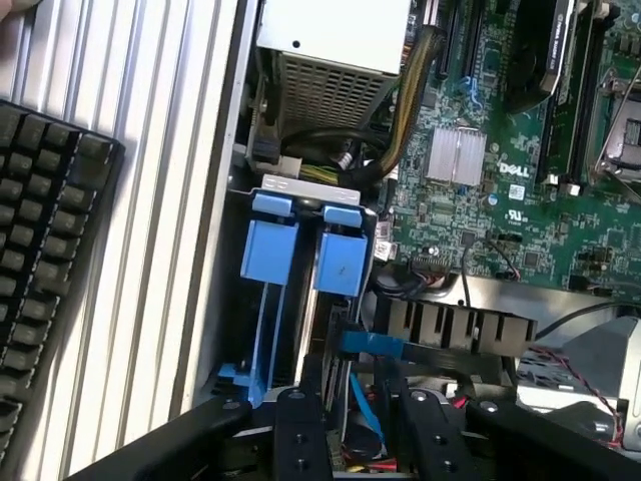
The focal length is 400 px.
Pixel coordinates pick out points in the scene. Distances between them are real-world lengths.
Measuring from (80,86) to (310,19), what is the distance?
245mm

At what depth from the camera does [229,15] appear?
328 millimetres

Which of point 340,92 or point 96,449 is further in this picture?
point 96,449

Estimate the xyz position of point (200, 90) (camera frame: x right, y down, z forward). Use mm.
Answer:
(-99, -129, 327)

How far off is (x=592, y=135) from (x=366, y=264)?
276 mm

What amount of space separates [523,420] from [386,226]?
0.567 feet

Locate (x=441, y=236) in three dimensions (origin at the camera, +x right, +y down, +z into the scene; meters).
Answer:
(0.100, -0.007, 0.324)

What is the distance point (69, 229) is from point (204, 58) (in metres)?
0.174

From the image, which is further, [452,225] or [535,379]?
[452,225]

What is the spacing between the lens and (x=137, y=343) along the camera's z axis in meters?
0.329

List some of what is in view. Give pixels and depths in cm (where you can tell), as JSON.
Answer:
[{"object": "disk", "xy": [371, 345]}, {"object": "keyboard", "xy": [50, 262], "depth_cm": 29.0}]

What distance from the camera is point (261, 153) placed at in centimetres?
19.0

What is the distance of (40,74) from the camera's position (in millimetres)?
313

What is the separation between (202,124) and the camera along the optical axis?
32.8cm

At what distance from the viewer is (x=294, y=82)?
19.5 centimetres

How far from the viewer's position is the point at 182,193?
0.328 m

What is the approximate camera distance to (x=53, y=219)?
0.933ft
